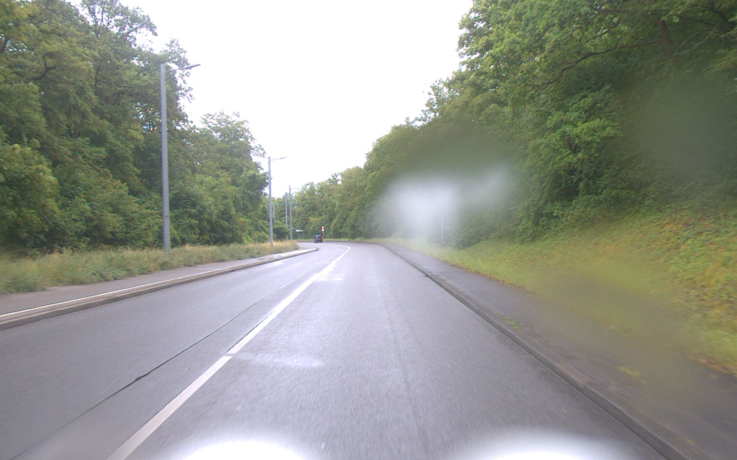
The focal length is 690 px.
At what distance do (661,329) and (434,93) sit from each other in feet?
181

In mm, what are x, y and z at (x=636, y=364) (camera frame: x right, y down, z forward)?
(2763, 1323, 7080)

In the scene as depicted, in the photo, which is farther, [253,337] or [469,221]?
[469,221]

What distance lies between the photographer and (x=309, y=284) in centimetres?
2059

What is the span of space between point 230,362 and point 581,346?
13.7 ft

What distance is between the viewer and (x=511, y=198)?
33053 millimetres

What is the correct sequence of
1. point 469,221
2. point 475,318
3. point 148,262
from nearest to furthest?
point 475,318 → point 148,262 → point 469,221

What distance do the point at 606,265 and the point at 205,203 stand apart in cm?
3253

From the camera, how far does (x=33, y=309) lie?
12719 mm

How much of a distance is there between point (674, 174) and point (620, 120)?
349 cm

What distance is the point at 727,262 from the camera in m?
12.9

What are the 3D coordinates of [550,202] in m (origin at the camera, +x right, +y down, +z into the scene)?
(7.27, -1.06, 27.46)

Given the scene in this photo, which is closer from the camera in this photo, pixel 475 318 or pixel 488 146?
pixel 475 318

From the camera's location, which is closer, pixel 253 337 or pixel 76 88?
pixel 253 337

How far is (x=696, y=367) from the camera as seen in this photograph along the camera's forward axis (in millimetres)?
6740

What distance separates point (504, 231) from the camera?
32.8 meters

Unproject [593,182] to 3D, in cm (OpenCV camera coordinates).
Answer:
(828, -168, 2529)

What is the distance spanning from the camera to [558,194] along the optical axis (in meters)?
27.5

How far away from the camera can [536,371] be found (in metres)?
7.44

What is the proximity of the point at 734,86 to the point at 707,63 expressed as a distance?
4.78 meters

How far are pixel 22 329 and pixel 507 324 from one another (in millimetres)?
7546

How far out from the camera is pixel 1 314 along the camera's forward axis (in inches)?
471

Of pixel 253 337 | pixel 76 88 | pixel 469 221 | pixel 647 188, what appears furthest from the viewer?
pixel 469 221
